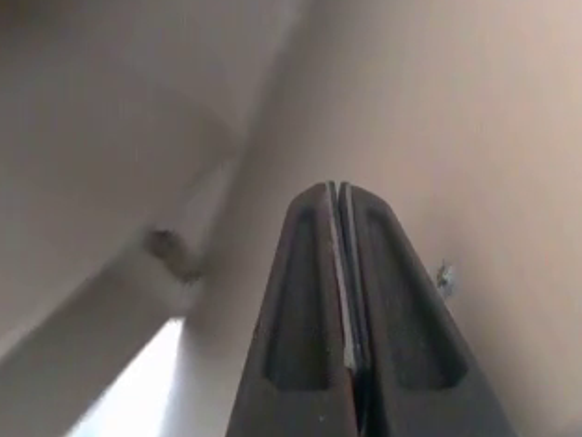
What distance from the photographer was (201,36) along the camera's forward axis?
481 mm

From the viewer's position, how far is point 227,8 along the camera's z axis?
0.457 m

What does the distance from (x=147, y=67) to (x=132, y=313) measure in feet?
0.938

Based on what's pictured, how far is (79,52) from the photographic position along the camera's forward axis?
52.3cm

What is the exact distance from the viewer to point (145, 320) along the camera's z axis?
0.676 meters

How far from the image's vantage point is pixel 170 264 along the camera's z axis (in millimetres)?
636

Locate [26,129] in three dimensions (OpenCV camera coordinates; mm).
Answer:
(-195, -66, 449)

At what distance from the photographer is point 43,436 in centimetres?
56.8

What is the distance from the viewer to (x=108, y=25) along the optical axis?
1.682 feet

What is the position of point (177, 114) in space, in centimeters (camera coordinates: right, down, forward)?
(-9.8, -8.9, 52.4)

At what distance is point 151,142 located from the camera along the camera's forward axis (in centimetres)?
49.4

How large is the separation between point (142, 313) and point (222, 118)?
275mm

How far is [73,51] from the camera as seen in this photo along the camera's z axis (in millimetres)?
520

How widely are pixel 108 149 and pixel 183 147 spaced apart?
6.3cm

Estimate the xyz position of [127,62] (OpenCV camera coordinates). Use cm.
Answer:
(-14.1, -13.4, 52.6)

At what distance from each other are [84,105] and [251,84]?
0.444 ft
